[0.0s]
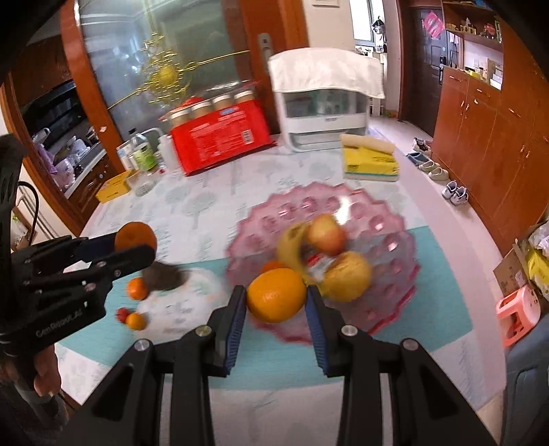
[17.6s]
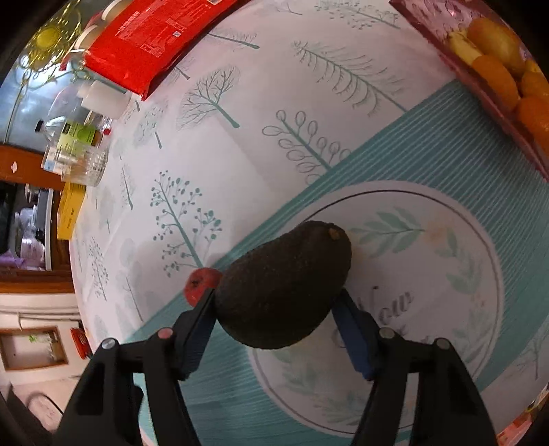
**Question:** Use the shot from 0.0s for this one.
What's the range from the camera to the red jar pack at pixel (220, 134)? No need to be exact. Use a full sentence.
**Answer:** The scene depth at the red jar pack at pixel (220, 134) is 54 cm.

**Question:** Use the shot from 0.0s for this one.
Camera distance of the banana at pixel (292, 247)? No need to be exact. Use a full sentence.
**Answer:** Seen from the camera, the banana at pixel (292, 247) lies at a depth of 32 cm.

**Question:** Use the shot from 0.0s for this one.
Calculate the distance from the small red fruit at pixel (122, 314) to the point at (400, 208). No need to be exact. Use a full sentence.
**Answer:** The segment joining the small red fruit at pixel (122, 314) and the point at (400, 208) has a length of 60 cm.

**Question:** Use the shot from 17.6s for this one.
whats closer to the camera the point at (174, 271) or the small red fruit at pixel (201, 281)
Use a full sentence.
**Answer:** The nearer to the camera, of the point at (174, 271) and the small red fruit at pixel (201, 281), is the small red fruit at pixel (201, 281).

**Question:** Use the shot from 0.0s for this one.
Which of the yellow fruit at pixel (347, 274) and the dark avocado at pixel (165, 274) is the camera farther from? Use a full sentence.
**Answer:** Checking the yellow fruit at pixel (347, 274) against the dark avocado at pixel (165, 274), the farther from the camera turns out to be the dark avocado.

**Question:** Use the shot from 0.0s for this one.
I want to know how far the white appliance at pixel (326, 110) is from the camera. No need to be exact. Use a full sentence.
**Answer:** The camera's distance to the white appliance at pixel (326, 110) comes out to 47 cm.

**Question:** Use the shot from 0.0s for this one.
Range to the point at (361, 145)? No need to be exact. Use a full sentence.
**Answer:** From the lens, the point at (361, 145) is about 43 cm away.

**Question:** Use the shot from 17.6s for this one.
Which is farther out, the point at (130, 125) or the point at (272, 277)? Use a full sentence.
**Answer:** Of the point at (130, 125) and the point at (272, 277), the one farther from the camera is the point at (130, 125).

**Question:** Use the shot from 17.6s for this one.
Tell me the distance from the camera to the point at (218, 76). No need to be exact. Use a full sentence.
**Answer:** The depth of the point at (218, 76) is 19 cm.

